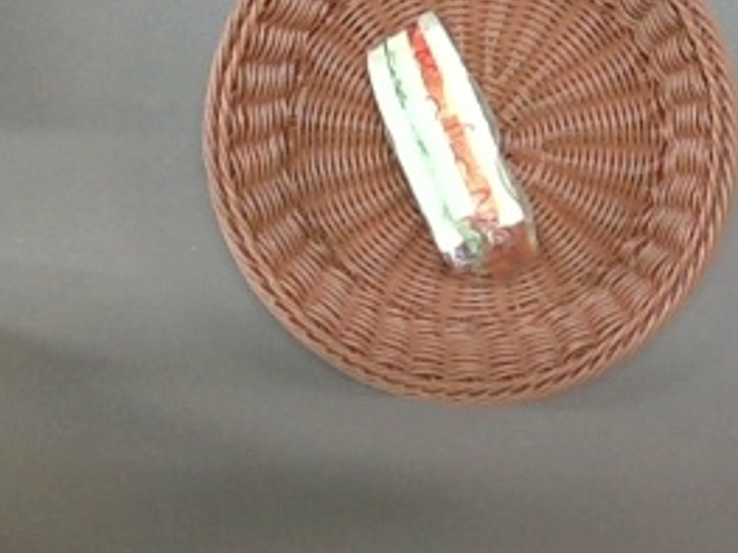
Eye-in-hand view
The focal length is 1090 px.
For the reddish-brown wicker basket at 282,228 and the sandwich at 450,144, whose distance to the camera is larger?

the reddish-brown wicker basket

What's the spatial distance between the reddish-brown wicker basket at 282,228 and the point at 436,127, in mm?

~126 mm

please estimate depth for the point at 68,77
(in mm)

~680 mm

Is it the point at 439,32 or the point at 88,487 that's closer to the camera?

the point at 439,32

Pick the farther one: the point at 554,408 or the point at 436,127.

the point at 554,408

